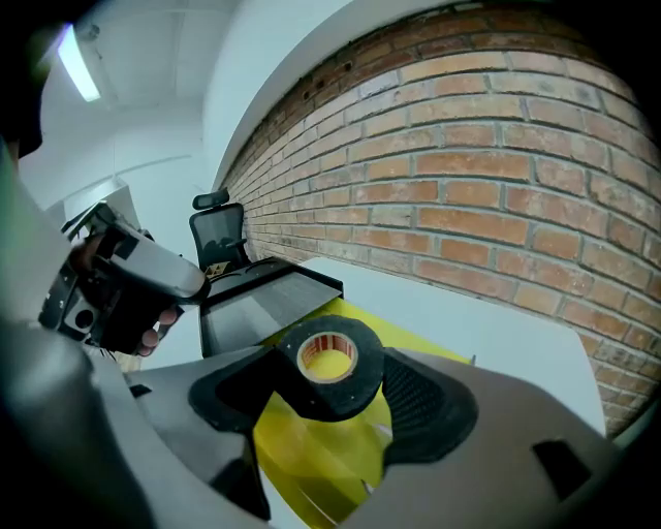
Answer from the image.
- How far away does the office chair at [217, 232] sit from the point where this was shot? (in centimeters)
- It's roughly 109.3 cm from the lens.
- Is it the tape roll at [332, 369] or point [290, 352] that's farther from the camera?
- The tape roll at [332, 369].
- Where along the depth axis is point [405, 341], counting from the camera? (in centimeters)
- Roughly 16.5 cm from the viewpoint.
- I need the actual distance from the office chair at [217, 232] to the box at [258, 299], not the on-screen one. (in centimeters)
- Around 122.6 cm.
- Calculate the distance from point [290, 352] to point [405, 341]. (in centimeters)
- I'd say 13.7 cm.
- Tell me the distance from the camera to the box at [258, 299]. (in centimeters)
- 23.6 cm, roughly.
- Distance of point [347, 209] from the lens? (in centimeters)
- Somewhere near 43.7 cm.
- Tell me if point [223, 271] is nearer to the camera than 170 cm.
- Yes.
